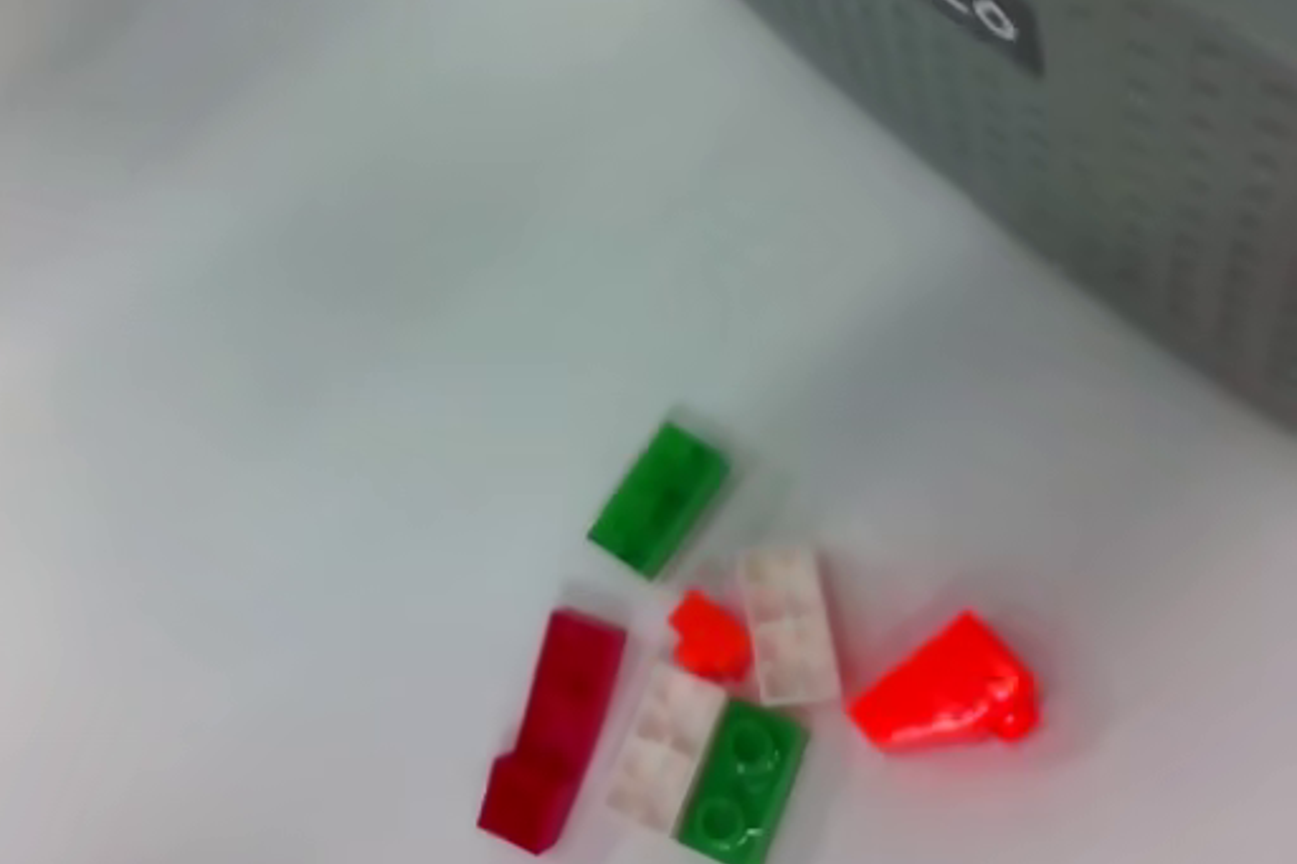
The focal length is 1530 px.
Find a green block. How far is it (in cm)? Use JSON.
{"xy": [657, 502], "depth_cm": 33.4}
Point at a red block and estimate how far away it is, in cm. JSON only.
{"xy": [961, 690], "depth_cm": 29.3}
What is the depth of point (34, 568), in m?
0.397
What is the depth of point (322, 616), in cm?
36.2
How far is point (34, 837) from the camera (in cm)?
36.8
